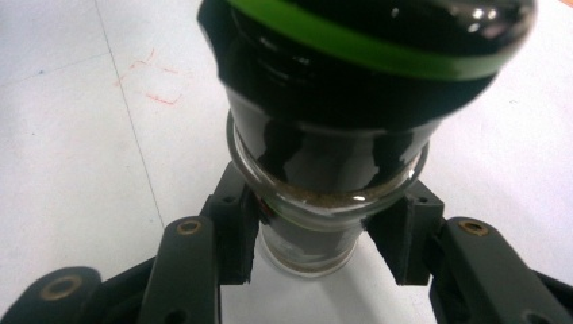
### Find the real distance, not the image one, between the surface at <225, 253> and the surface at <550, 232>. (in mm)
140

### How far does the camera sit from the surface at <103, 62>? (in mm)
185

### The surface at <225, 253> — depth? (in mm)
72

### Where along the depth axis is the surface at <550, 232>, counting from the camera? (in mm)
126

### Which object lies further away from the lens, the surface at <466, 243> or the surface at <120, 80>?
surface at <120, 80>

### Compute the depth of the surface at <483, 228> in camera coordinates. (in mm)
67

